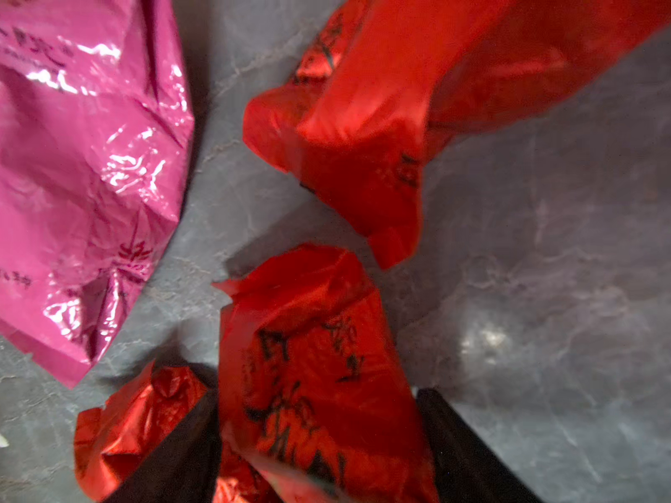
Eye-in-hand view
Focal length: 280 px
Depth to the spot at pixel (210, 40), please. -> Approximately 8.9 cm.
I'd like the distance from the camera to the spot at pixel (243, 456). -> Approximately 6.5 cm.
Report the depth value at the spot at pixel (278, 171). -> Approximately 9.5 cm.
